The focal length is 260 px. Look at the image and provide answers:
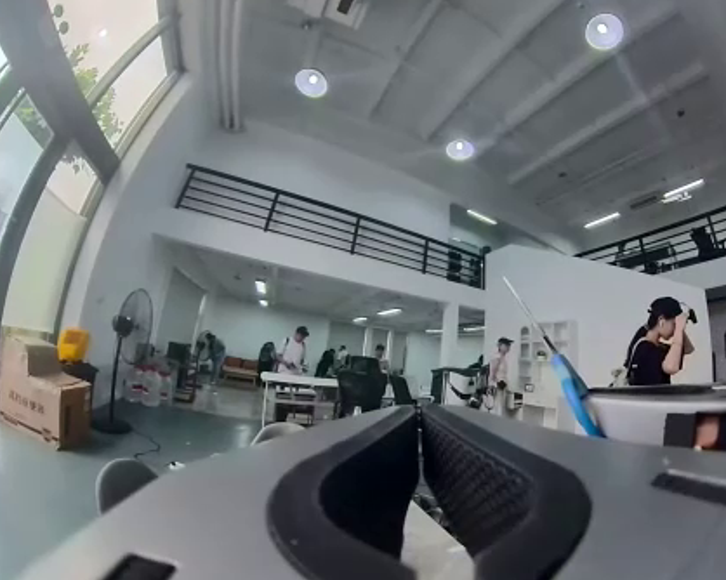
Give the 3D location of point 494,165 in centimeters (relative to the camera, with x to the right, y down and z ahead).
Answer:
(296.4, -289.3, 515.1)

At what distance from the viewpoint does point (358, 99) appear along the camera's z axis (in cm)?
435.3

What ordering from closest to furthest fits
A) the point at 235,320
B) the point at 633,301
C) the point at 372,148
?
the point at 633,301 < the point at 372,148 < the point at 235,320

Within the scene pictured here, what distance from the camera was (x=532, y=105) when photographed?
3.440 m

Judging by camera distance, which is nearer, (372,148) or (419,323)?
(372,148)

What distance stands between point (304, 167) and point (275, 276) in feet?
6.600

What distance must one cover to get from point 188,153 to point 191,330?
388.0cm

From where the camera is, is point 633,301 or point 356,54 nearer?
point 633,301

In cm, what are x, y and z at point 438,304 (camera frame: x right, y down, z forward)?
(144.1, 29.8, 488.1)

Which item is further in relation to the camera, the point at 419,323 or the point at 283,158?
the point at 419,323

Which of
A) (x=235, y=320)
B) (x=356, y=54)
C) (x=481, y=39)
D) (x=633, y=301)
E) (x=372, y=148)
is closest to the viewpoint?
(x=633, y=301)

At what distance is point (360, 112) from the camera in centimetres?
461.8

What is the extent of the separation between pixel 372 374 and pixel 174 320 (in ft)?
14.733

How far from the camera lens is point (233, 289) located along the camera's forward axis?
5.974 metres

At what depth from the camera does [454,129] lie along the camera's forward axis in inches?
181.50

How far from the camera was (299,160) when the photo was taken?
4424mm

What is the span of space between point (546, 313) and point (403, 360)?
3776mm

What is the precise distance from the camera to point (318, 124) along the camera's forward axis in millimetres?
4617

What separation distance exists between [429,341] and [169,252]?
5955 mm

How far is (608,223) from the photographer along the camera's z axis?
5.327m

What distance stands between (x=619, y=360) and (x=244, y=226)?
5525mm

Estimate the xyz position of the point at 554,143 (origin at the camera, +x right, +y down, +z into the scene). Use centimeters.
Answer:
(390.6, -308.1, 404.4)

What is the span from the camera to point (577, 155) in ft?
13.256
